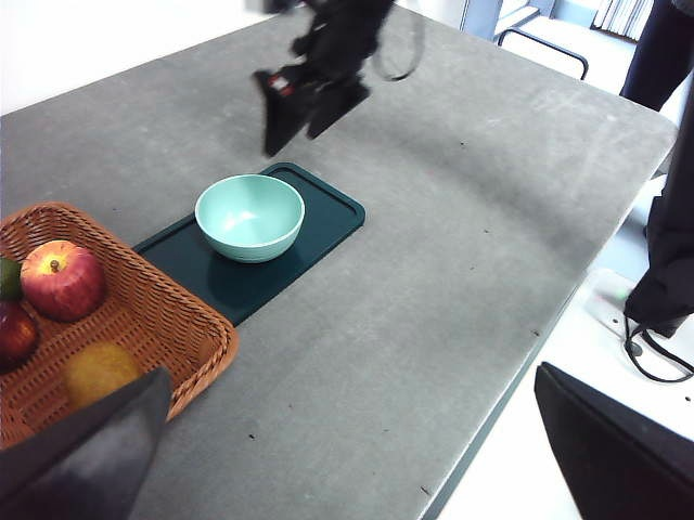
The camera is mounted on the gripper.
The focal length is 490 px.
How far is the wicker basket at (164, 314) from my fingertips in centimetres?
40.1
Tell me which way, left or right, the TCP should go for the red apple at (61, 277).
left
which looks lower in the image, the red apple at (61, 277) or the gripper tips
The gripper tips.
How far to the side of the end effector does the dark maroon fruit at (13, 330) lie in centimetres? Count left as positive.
30.0
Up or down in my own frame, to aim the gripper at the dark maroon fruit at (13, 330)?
down
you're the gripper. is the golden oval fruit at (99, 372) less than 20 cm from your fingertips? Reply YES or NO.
NO.
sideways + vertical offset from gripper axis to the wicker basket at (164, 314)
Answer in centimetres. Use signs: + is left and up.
18.6, -14.5
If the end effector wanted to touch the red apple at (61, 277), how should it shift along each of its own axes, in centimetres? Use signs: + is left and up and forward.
27.0, -10.2, 31.4
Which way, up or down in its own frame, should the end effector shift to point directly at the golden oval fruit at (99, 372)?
down
